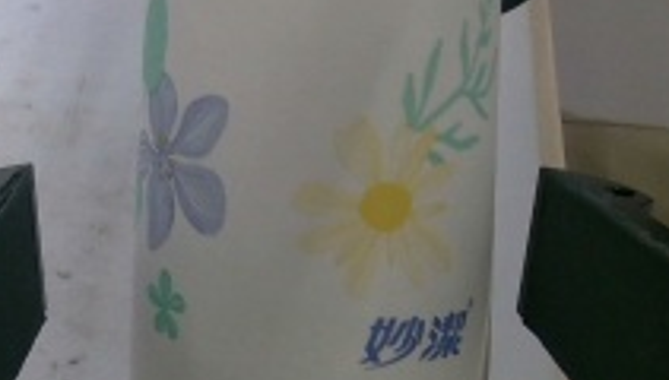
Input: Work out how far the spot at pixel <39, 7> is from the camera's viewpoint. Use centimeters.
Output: About 25.2 cm.
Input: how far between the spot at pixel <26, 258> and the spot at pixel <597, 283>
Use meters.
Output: About 0.081 m.
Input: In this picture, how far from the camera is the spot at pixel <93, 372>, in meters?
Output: About 0.195 m.
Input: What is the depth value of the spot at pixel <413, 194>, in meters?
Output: About 0.095 m.
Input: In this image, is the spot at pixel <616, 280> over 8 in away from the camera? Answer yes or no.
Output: No.
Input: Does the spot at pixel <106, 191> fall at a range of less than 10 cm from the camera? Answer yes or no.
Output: No.
